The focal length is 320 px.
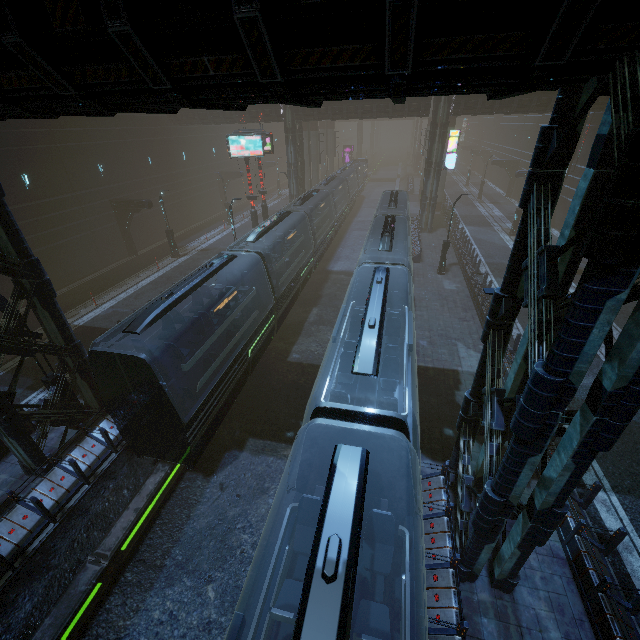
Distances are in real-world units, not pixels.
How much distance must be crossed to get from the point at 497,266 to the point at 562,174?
21833 mm

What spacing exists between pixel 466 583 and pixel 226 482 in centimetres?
790

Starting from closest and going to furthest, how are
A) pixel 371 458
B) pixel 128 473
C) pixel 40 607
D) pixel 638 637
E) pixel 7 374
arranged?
pixel 371 458
pixel 638 637
pixel 40 607
pixel 128 473
pixel 7 374

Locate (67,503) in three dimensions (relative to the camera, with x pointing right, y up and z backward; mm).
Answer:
(-7798, -5667, -9883)

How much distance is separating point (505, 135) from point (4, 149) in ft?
204

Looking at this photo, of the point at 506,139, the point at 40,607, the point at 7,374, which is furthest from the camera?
the point at 506,139

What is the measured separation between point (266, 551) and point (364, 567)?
5752 mm

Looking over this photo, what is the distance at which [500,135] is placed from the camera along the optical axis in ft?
180

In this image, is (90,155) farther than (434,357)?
Yes

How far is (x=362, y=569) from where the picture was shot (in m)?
5.52

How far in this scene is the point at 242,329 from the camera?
13.6 m

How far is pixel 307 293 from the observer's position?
79.5ft

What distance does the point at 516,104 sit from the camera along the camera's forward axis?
83.7 feet

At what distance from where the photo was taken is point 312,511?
221 inches

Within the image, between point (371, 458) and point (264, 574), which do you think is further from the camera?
point (264, 574)

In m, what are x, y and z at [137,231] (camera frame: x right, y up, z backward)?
(-17.17, 8.33, -30.11)

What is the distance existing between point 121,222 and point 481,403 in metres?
30.5

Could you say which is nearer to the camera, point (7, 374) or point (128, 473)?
point (128, 473)

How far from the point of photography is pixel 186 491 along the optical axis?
11.3m

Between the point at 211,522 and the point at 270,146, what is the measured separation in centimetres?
2549

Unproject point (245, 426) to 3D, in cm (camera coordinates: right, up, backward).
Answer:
(-318, -454, -1366)

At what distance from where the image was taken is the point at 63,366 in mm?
11398

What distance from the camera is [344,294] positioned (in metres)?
23.9
